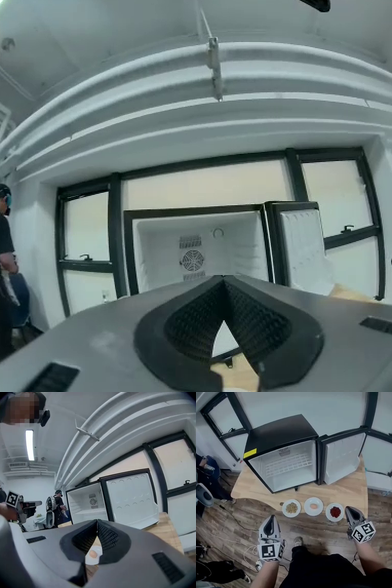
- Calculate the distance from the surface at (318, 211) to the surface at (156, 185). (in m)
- Approximately 1.27 metres.
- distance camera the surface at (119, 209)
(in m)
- Approximately 1.43 metres.
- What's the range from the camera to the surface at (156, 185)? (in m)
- Approximately 1.44 metres.
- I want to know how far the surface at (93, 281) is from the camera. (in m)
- Approximately 1.34 metres.
